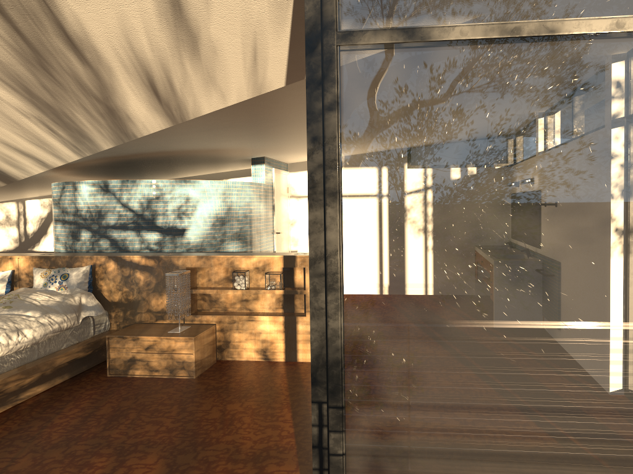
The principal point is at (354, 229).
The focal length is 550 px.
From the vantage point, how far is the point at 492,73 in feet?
6.13

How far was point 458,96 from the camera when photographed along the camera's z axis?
6.19ft

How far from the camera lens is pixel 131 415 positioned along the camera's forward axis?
12.3 ft

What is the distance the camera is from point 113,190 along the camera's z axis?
5966mm

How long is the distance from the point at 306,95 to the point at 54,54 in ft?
6.77

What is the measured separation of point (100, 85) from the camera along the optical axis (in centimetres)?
370

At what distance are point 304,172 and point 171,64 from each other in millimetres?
5375

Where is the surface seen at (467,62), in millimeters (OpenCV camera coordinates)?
(386, -574, 1877)

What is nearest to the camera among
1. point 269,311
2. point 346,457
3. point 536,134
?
point 536,134

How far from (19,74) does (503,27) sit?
10.4 feet

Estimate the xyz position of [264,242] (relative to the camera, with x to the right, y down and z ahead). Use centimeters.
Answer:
(-122, 19, 741)

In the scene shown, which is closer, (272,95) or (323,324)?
(323,324)

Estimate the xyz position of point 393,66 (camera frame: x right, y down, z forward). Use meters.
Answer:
(0.14, -0.57, 1.91)

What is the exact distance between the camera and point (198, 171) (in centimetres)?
841

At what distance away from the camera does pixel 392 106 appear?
75.4 inches

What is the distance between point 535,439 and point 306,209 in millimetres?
7046

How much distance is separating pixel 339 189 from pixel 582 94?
2.90 ft

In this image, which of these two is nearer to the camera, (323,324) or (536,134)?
(536,134)

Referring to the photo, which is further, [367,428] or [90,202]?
[90,202]

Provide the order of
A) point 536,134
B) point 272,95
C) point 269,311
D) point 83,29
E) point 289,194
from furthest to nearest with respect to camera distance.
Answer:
point 289,194 > point 269,311 > point 272,95 > point 83,29 > point 536,134

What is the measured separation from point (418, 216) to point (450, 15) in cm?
70

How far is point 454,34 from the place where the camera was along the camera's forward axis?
187 centimetres

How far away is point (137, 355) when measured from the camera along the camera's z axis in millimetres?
4596
